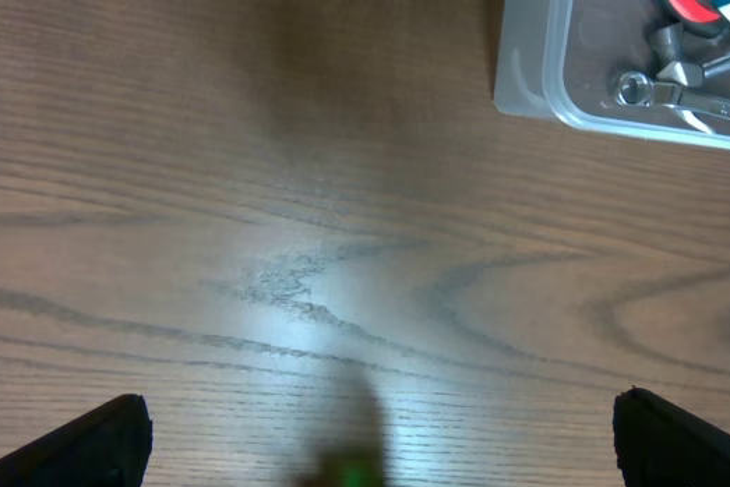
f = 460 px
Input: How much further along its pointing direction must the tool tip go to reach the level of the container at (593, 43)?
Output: The container at (593, 43): 0.209 meters.
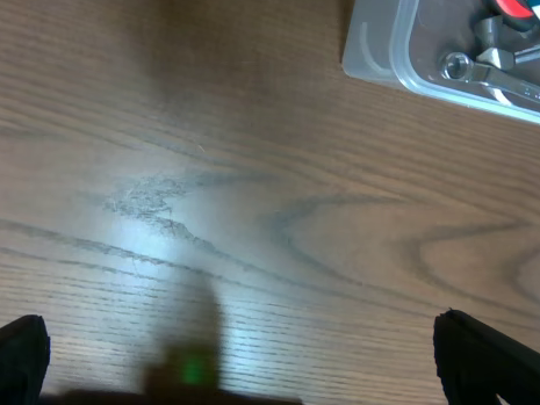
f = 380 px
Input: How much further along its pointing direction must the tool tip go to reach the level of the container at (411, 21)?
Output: The container at (411, 21): 0.102 meters.
